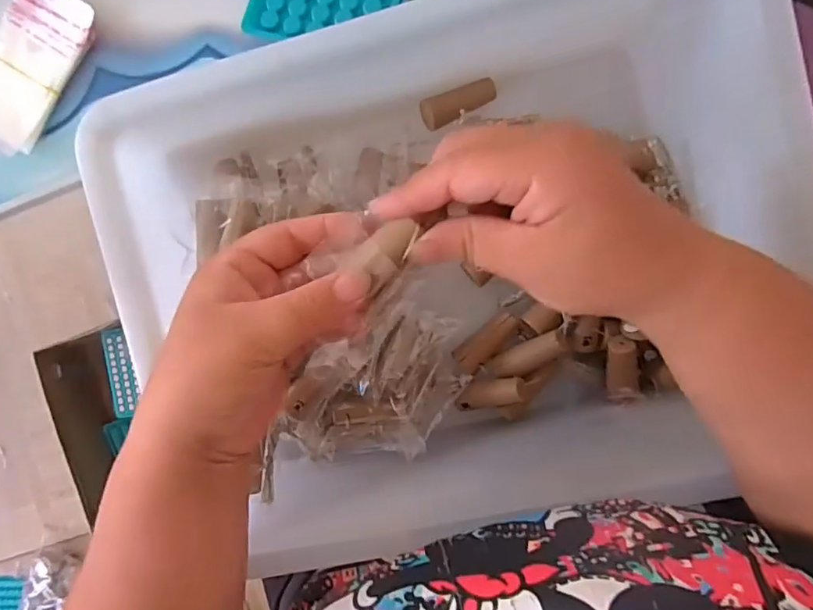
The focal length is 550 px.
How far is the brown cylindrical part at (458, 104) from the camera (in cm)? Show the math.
Edges: (421, 117), (496, 88)
True span ≈ 5.5 cm
Span in pixels = √((496 - 421)² + (117 - 88)²) = 80 px
Distance = focal length × true span / span in pixels = 550 × 5.5 / 80 = 37.8 cm
